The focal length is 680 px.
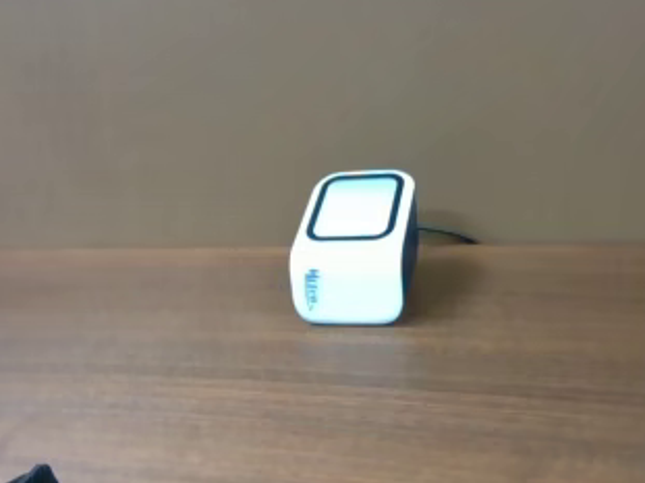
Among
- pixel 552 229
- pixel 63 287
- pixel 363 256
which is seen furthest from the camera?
pixel 63 287

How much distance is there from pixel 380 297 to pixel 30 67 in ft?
1.484

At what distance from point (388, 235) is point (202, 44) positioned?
274 mm

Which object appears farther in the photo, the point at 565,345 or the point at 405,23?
the point at 405,23

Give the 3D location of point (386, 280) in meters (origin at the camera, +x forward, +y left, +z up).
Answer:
(0.504, -0.050, -0.030)

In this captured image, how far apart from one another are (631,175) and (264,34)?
13.79 inches

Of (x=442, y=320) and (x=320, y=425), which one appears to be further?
(x=442, y=320)

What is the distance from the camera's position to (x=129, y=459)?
16.64 inches

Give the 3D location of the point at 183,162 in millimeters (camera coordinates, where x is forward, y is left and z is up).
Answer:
(705, 139, 80)

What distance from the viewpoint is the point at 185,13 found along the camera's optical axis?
63.8 cm

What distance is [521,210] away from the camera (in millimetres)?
609

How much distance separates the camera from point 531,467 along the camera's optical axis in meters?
0.354

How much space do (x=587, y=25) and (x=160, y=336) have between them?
1.408 ft

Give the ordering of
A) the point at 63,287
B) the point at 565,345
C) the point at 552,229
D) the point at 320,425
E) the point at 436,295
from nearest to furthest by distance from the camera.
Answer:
the point at 320,425
the point at 565,345
the point at 436,295
the point at 552,229
the point at 63,287

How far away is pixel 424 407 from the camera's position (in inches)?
16.48

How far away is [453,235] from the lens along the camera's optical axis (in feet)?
2.105

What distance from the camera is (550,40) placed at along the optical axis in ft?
1.783

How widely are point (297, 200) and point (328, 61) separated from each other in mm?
142

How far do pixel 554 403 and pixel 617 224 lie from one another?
0.252 meters

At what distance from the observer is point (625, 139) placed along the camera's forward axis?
0.555 metres

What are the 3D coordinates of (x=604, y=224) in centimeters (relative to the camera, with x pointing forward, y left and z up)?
(58.9, -25.7, 1.5)

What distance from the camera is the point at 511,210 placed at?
2.009ft

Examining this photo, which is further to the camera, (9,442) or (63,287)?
(63,287)
